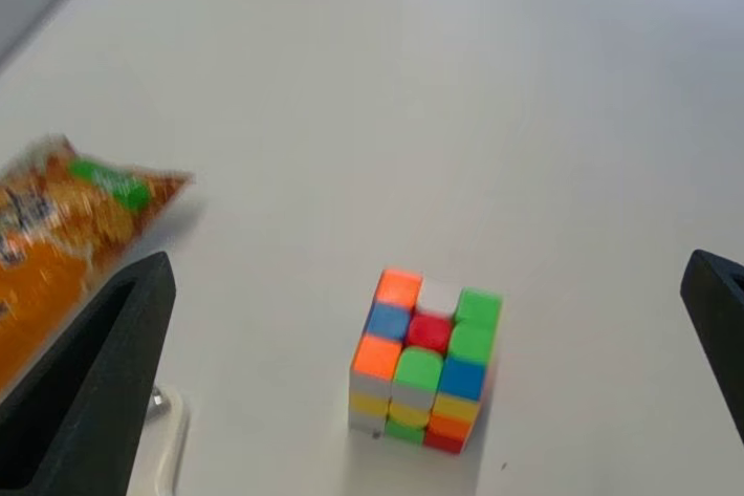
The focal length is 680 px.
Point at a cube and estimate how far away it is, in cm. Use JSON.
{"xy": [420, 369], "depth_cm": 28.1}
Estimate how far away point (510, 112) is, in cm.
46.8
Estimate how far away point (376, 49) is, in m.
0.502
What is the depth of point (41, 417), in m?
0.085
